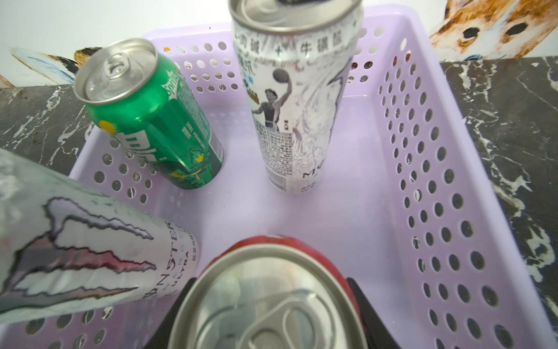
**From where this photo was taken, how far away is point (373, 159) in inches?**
8 in

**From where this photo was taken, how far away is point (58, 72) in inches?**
14 in

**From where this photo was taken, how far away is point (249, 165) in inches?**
9 in

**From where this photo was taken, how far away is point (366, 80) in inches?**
8 in

